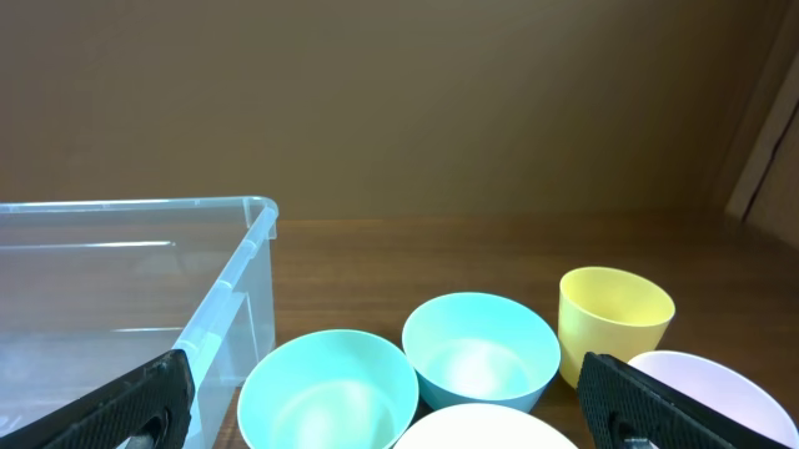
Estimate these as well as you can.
### Q: how far are the fingertips from the mint-green bowl near (x=328, y=398)?
25.0 centimeters

### What's the distance from my viewpoint to the yellow cup near (x=617, y=307)?
33.8 centimeters

### How far sideways must you move the gripper to be aligned with the yellow cup near (x=617, y=307)?
right by 18.4 centimeters

### Of the blue bowl near (x=481, y=347) and the pink cup near (x=703, y=379), which is nearer to your fingertips?
the pink cup

### How far are the fingers' ends from the container near (x=137, y=276)?
35.7 centimeters

